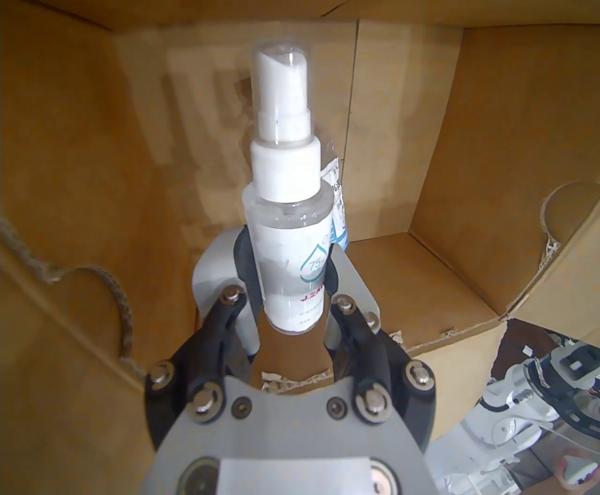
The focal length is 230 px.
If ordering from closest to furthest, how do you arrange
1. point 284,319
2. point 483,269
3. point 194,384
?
point 194,384 → point 284,319 → point 483,269

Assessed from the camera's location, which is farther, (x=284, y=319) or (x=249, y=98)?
(x=249, y=98)

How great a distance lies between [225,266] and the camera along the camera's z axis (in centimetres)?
10.4

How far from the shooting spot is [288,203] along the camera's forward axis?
0.307 ft

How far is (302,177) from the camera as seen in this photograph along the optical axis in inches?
3.45

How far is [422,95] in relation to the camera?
210 millimetres

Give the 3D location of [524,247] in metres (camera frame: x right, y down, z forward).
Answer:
(0.196, -0.002, 0.176)

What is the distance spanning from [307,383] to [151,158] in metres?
0.218

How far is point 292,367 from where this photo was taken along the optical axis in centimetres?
17.8

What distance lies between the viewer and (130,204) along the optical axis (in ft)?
0.428

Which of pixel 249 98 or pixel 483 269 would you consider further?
pixel 483 269

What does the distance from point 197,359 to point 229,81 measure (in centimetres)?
19.1

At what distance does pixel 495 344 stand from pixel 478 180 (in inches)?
6.49

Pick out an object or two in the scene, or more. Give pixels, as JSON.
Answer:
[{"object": "blue-labelled clear plastic bottle", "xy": [339, 220]}]

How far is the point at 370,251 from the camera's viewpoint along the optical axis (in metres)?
0.288

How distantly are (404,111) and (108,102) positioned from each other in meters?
0.244

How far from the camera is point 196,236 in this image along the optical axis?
0.236 meters

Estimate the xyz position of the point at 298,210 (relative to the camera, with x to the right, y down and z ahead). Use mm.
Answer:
(3, -16, 95)
